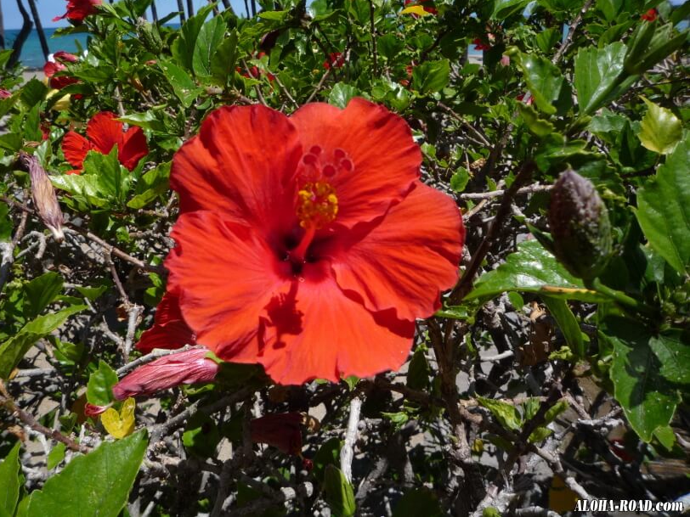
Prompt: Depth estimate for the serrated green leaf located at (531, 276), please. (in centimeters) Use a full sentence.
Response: The serrated green leaf located at (531, 276) lies at roughly 20.2 centimeters from the camera.

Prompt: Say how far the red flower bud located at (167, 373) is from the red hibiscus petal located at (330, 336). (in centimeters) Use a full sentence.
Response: The Euclidean distance from the red flower bud located at (167, 373) to the red hibiscus petal located at (330, 336) measures 7.5 centimeters.

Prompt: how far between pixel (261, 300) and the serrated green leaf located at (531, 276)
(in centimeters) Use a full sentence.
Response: Pixel (261, 300) and the serrated green leaf located at (531, 276) sit about 10.2 centimeters from each other.

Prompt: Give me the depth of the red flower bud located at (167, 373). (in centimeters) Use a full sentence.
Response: The picture puts the red flower bud located at (167, 373) at a depth of 23.7 centimeters.

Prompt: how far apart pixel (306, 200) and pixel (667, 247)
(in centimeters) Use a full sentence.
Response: The distance separating pixel (306, 200) and pixel (667, 247) is roughly 13.8 centimeters.

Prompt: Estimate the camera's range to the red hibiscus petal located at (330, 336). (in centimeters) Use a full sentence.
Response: The depth of the red hibiscus petal located at (330, 336) is 21.4 centimeters.

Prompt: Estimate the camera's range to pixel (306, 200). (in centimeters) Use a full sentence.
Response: The depth of pixel (306, 200) is 24.3 centimeters.

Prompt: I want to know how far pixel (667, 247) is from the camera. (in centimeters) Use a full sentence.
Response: The distance from the camera to pixel (667, 247) is 20.2 centimeters.

